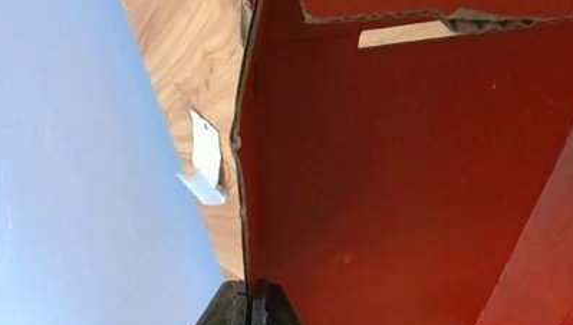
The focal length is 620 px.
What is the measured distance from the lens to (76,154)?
2.098 ft

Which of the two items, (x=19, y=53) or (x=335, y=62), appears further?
(x=19, y=53)

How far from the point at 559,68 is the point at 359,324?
88 mm

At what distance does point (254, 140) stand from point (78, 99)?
564 millimetres

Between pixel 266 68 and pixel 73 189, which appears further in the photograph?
pixel 73 189

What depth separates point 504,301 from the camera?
0.650 feet

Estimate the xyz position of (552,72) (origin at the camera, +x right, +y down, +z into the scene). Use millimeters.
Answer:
(61, -20, 148)

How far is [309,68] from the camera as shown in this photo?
0.119m

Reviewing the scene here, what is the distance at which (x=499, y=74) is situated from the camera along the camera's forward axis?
0.141m

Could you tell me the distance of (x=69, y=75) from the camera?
639 mm

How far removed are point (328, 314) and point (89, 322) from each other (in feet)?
1.753

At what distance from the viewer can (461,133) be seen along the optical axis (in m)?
0.148

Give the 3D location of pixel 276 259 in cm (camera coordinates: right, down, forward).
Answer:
(-0.3, 2.4, 14.9)

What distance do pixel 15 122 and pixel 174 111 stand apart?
0.576 ft

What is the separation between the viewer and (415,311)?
0.188 m

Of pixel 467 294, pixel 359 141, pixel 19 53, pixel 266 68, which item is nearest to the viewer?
pixel 266 68

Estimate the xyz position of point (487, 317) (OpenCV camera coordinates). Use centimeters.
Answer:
(6.6, 5.1, 20.4)

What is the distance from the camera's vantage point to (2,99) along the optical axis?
0.615 meters

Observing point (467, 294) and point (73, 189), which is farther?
point (73, 189)

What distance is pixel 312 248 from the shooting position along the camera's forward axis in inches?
5.99

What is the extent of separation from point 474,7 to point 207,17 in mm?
331

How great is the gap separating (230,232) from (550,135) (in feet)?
1.369

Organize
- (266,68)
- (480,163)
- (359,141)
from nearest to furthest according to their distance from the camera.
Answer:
(266,68) → (359,141) → (480,163)
